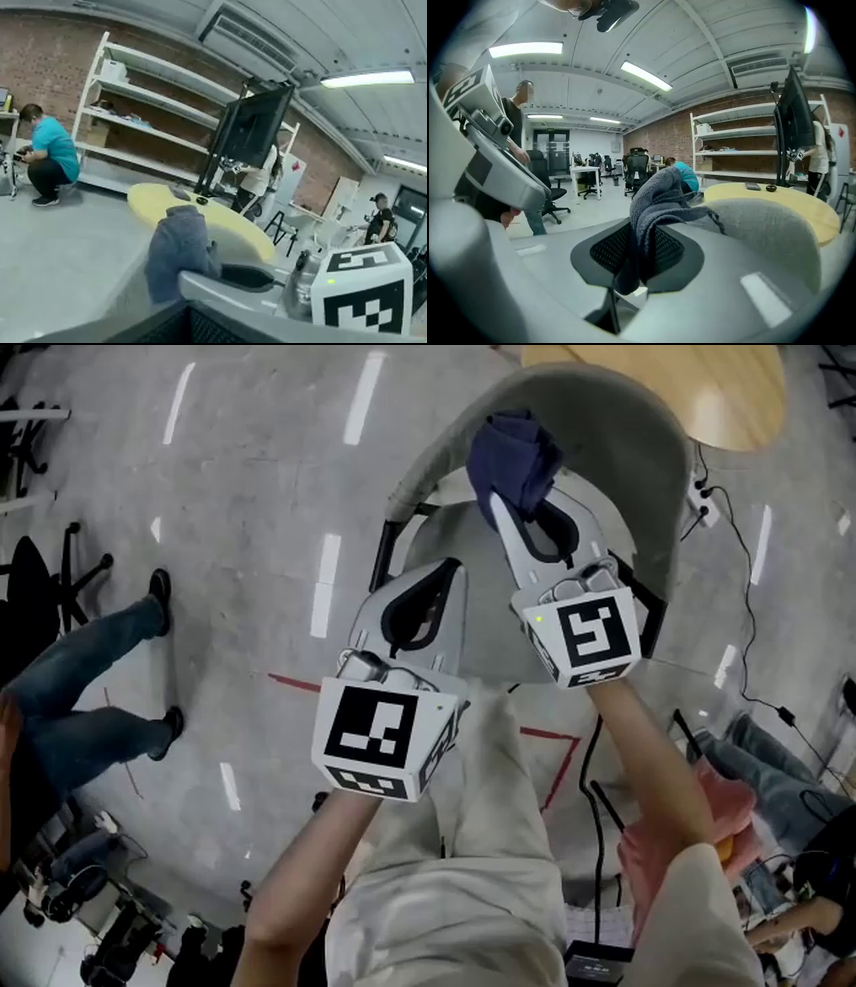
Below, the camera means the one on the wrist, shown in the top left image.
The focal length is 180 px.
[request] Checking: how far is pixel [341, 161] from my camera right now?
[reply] 15 feet
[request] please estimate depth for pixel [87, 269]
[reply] 3 feet
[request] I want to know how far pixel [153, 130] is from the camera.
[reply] 7 feet
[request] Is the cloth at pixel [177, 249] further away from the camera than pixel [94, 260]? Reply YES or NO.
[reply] NO
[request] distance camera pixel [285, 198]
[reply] 10 feet
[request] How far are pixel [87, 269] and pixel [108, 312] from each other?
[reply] 4 feet
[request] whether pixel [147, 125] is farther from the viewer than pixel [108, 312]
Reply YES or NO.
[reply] YES
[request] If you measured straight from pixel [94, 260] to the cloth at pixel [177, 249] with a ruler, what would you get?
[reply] 4 feet
